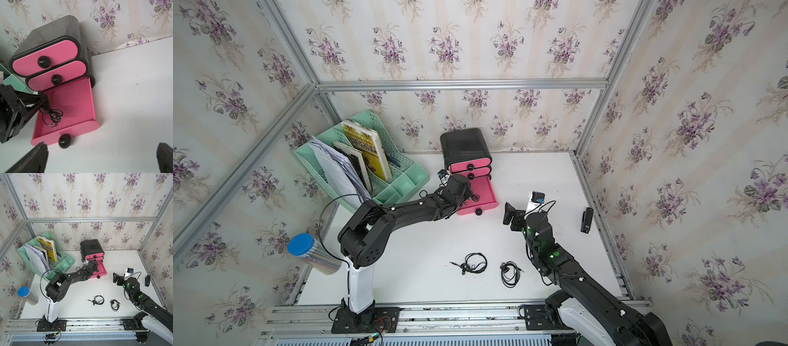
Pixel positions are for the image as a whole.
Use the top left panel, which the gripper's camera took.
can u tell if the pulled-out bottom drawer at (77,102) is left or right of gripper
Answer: left
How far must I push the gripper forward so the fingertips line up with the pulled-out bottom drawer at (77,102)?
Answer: approximately 9.4 inches
